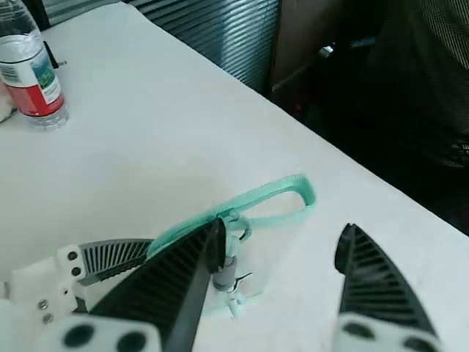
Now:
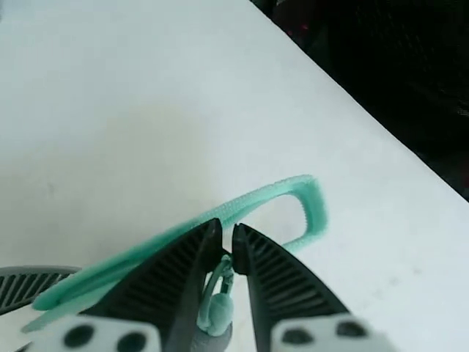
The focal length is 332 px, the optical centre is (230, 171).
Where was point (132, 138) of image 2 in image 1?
[181, 184]
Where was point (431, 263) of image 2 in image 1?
[447, 282]
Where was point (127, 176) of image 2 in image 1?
[178, 213]
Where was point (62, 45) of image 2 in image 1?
[127, 119]
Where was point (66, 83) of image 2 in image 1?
[131, 146]
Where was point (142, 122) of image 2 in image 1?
[188, 172]
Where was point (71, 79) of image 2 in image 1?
[134, 143]
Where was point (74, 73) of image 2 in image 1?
[136, 139]
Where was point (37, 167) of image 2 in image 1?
[110, 208]
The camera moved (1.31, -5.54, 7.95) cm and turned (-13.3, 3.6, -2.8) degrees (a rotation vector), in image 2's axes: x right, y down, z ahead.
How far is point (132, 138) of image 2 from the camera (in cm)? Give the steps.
In image 1: (181, 184)
Lens distortion: small
Corrected for the turn = (181, 184) rotated by (13.3, -3.6, 2.8) degrees = (160, 103)
Parallax in y = 103 - 138 = -35 px
Pixels from centre = 103 - 171 = -68 px
Depth = (focal length × move down - pixels from centre × move ahead) / parallax = (332 × (-5.54) - (-68) × 7.95) / (-35) = (-1839.28 - (-540.6)) / (-35) = -1298.68 / (-35) = 37.1 cm
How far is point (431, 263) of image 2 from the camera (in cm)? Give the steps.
In image 1: (447, 282)
Lens distortion: small
Corrected for the turn = (447, 282) rotated by (13.3, -3.6, 2.8) degrees = (405, 208)
Parallax in y = 208 - 263 = -55 px
Pixels from centre = 208 - 171 = 37 px
Depth = (focal length × move down - pixels from centre × move ahead) / parallax = (332 × (-5.54) - 37 × 7.95) / (-55) = (-1839.28 - 294.15) / (-55) = -2133.43 / (-55) = 38.8 cm
